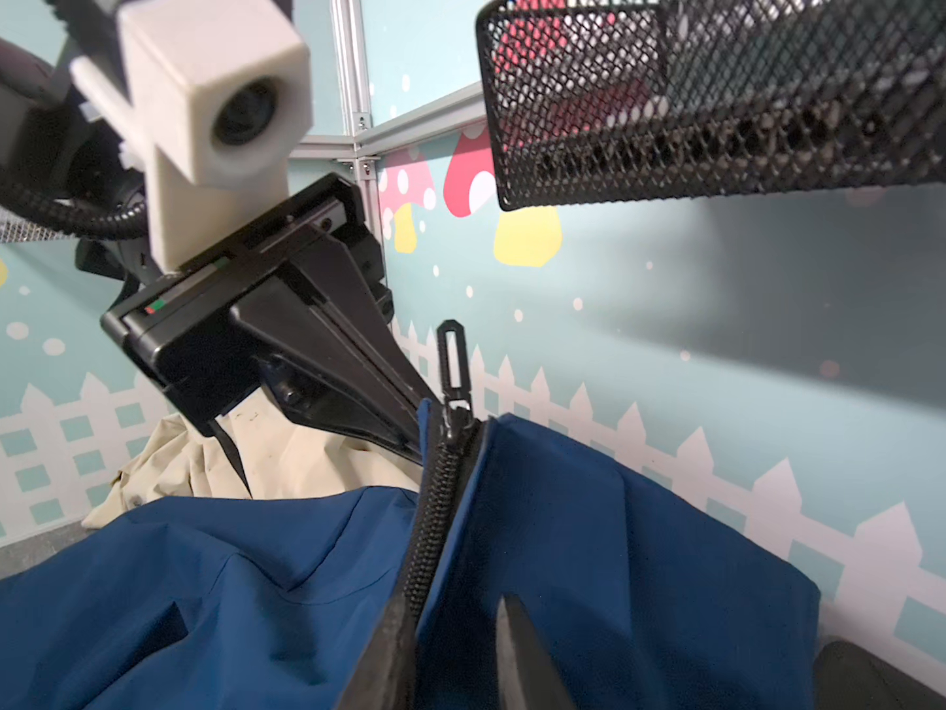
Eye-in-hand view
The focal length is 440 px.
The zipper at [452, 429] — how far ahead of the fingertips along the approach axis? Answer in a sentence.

The approach depth from the fingertips to the zipper at [452, 429] is about 4.6 centimeters.

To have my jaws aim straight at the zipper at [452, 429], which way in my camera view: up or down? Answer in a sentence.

To aim directly at the zipper at [452, 429], the end effector must shift, in its own camera frame, up.

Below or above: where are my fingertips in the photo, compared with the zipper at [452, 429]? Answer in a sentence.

The fingertips appear below the zipper at [452, 429] in the photo.

